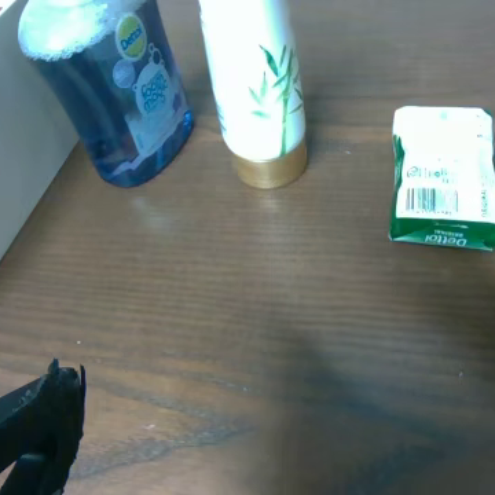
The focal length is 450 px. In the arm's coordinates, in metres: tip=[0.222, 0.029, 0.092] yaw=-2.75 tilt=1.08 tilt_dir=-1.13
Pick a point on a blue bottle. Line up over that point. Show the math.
Blue bottle: pixel (94, 43)
Where the gripper would land: (326, 488)
Error right in the picture ≈ -0.102 m
Error up in the picture ≈ 0.177 m
Picture right, in the arm's axes = (cos(yaw), sin(yaw)) = (cos(-2.75), sin(-2.75)) = (-0.924, -0.382)
Picture up, in the arm's axes = (-sin(yaw), cos(yaw)) = (0.382, -0.924)
Move = error right * picture right + error up * picture up = -0.102 * (-0.924, -0.382) + 0.177 * (0.382, -0.924) = (0.162, -0.125) m
Target = tip + move = (0.222, 0.029) + (0.162, -0.125) = (0.384, -0.096) m
Length of the move = sqrt(0.162^2 + (-0.125)^2) = 0.205 m
Lined up before moving (within 0.02 m)? 0.205 >= 0.02, so no
